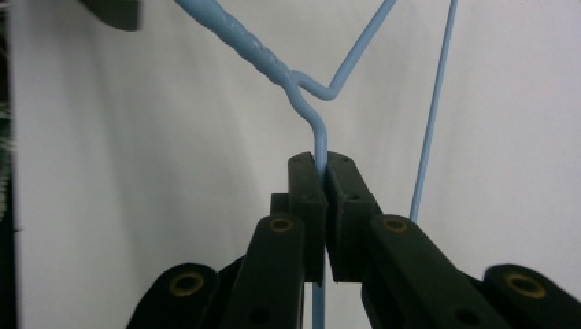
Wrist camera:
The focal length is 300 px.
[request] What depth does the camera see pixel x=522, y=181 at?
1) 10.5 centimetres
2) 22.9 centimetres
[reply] 2) 22.9 centimetres
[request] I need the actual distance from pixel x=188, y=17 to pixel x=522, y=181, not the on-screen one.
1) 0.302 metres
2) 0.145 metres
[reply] 1) 0.302 metres
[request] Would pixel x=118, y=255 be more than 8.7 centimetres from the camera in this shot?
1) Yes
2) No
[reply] 1) Yes
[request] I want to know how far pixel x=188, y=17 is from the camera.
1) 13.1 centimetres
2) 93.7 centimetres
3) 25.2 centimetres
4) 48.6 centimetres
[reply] 3) 25.2 centimetres
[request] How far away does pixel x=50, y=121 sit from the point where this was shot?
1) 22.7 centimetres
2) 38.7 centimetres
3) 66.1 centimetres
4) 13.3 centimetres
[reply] 1) 22.7 centimetres
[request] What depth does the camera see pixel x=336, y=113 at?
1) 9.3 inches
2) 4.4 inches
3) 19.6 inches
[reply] 1) 9.3 inches
